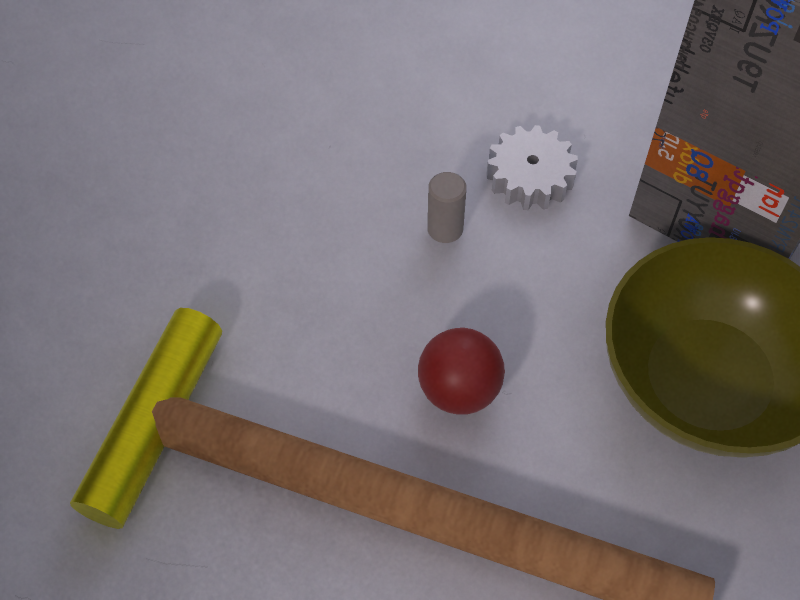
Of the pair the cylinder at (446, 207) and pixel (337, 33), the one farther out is pixel (337, 33).
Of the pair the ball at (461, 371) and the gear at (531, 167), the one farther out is the gear.
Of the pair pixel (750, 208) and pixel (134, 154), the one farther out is pixel (134, 154).
